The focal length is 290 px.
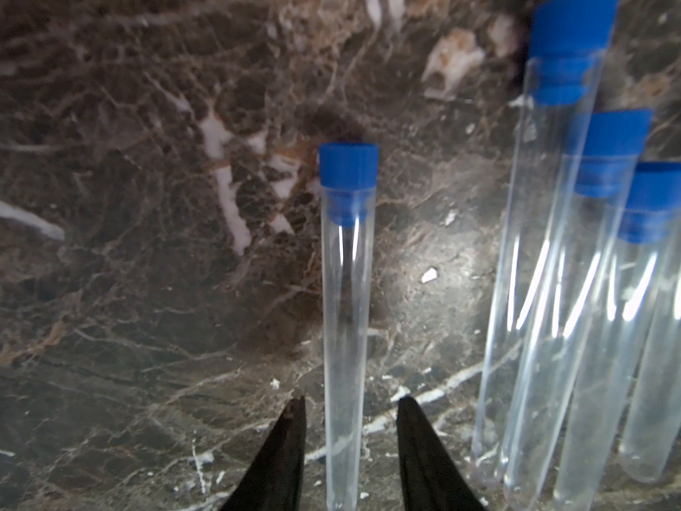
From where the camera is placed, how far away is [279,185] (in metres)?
0.085

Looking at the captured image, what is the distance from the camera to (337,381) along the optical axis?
111 millimetres

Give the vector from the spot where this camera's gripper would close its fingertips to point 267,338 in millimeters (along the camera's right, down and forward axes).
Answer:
(-29, -20, 9)

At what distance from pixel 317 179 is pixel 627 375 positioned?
143mm

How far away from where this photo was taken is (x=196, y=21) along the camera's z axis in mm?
70

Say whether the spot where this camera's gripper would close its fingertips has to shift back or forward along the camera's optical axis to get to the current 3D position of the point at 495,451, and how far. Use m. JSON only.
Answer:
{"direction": "forward", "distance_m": 0.033}

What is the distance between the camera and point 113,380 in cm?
11.2

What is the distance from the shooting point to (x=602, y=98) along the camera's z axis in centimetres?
7.6

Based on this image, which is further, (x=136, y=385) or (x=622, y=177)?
(x=136, y=385)

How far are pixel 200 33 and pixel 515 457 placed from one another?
0.618 feet

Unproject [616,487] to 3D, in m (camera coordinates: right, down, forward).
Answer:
(0.139, 0.110, 0.144)

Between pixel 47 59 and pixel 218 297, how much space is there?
0.073 metres

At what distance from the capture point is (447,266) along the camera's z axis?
0.095m

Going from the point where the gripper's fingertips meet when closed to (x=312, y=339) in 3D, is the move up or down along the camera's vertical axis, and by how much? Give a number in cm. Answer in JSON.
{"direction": "up", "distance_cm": 1.9}

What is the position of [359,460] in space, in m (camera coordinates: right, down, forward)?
(0.009, 0.086, 0.131)

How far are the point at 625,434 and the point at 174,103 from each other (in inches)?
8.38

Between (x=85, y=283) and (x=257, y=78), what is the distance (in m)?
0.084

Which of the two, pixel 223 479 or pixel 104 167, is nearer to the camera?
pixel 104 167

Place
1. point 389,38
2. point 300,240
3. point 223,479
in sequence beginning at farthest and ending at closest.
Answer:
point 223,479 > point 300,240 > point 389,38

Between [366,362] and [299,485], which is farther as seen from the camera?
[366,362]

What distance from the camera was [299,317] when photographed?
102 mm

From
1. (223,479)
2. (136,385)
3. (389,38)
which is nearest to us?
(389,38)

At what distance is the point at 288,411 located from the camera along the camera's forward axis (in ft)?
0.280

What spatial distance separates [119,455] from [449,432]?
5.62 inches

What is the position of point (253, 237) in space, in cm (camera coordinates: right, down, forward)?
(-2.7, -0.5, 9.1)

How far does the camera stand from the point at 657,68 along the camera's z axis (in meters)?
0.074

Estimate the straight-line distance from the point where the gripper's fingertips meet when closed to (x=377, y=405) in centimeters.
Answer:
2.7
